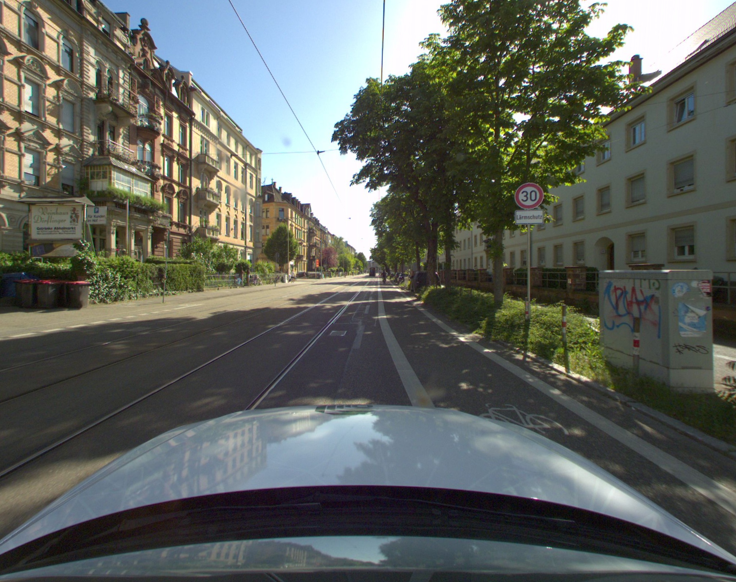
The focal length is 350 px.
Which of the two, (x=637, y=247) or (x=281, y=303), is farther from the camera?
(x=637, y=247)

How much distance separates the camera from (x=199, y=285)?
78.7ft

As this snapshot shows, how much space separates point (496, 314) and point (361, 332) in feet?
11.2

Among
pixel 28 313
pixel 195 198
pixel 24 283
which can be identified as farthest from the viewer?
pixel 195 198

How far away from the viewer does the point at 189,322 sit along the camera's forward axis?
10.2 metres

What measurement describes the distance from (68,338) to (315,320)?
19.7ft

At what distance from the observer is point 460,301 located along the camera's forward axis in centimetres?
1228

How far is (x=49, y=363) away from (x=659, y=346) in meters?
9.17

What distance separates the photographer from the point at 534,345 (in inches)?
281

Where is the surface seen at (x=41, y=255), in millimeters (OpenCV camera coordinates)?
(-14518, -1531, 14439)

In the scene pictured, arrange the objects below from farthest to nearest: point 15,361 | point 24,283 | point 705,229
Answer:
point 705,229 → point 24,283 → point 15,361

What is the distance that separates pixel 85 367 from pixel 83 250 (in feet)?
40.3

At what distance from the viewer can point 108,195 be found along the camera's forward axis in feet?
65.8

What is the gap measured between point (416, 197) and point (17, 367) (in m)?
19.4

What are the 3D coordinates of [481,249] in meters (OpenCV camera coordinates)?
(14.65, -5.40, 47.59)

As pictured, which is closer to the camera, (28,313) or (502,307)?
(502,307)

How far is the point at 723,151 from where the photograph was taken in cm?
1481

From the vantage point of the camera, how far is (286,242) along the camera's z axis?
5596 centimetres

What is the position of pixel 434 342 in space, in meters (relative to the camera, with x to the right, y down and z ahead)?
(1.34, 1.04, 7.60)

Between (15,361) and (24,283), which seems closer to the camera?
(15,361)

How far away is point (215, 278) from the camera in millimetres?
27208

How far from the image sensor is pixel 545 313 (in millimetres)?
8077

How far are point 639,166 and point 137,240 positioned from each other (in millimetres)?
32643
